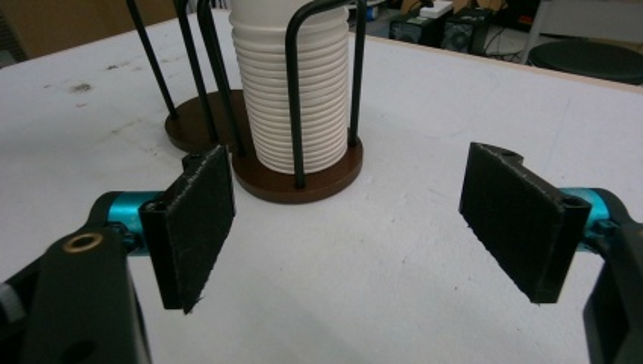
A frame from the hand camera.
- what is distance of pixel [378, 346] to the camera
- 6.3 inches
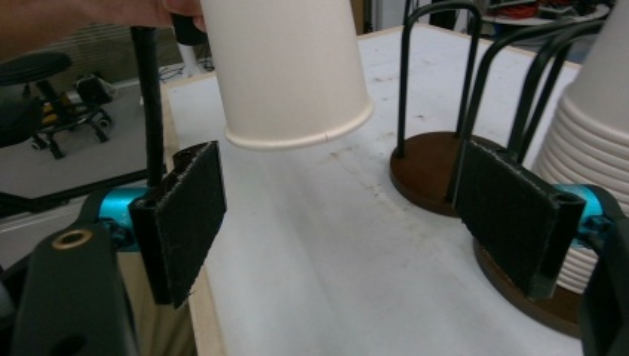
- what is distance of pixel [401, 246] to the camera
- 8.8 inches
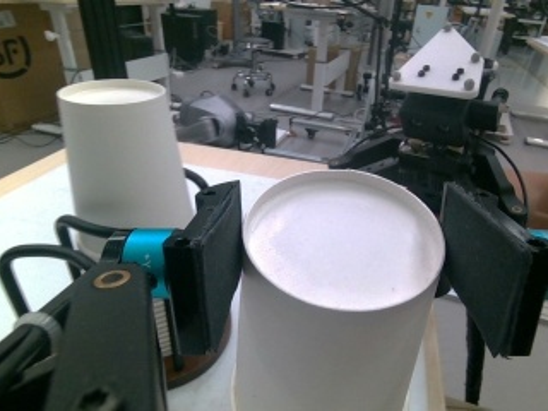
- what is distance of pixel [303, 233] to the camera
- 3.8 inches
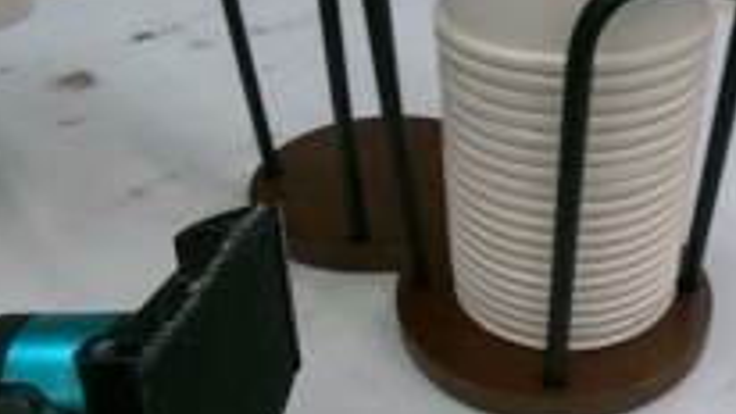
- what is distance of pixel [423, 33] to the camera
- 19.6 inches
